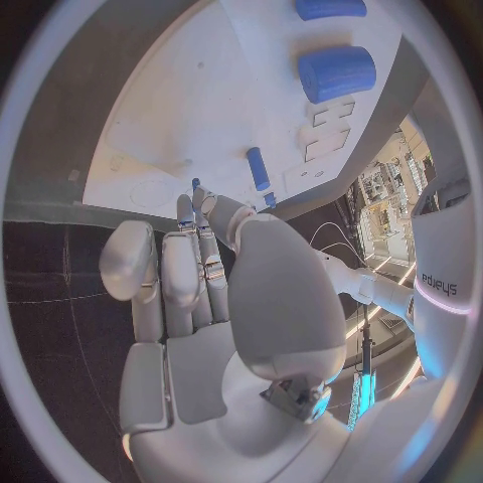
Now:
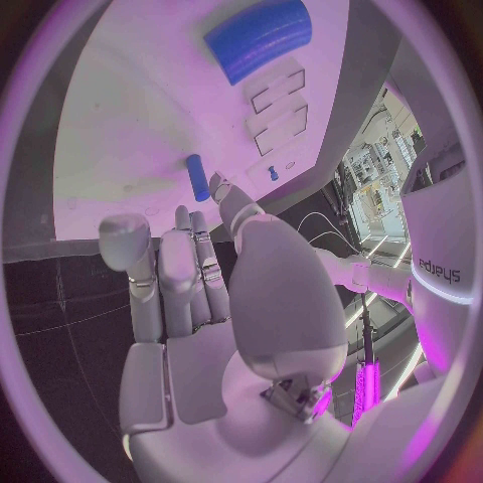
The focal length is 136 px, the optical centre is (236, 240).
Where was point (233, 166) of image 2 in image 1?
[277, 166]
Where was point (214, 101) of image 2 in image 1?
[286, 107]
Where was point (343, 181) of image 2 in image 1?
[356, 196]
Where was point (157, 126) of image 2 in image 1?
[239, 111]
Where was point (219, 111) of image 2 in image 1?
[286, 116]
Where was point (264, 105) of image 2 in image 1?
[320, 121]
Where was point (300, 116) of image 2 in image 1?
[342, 136]
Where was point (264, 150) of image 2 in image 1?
[308, 157]
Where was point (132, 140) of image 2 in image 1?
[213, 115]
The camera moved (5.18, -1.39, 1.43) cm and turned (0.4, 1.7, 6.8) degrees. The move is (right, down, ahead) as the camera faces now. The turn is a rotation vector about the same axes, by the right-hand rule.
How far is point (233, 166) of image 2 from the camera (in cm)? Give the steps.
Match in image 1: (277, 166)
Lens distortion: too large to triangulate
Estimated depth ≈ 18.7 cm
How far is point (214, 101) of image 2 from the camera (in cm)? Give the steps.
Match in image 1: (286, 107)
Lens distortion: too large to triangulate
Estimated depth ≈ 9.1 cm
